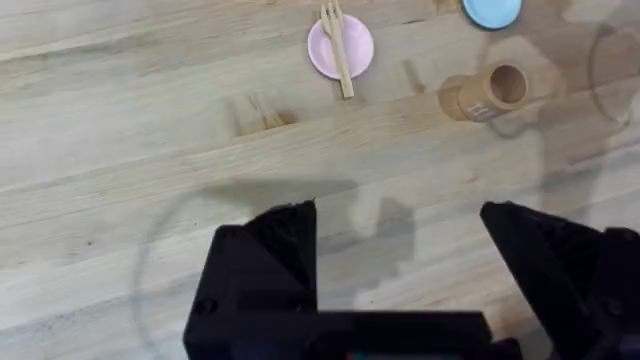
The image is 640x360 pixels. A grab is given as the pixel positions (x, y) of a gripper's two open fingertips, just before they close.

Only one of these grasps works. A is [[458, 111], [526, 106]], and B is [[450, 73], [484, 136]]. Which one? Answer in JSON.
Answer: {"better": "A", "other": "slips"}

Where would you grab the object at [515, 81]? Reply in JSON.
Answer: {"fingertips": [[476, 64], [506, 123]]}

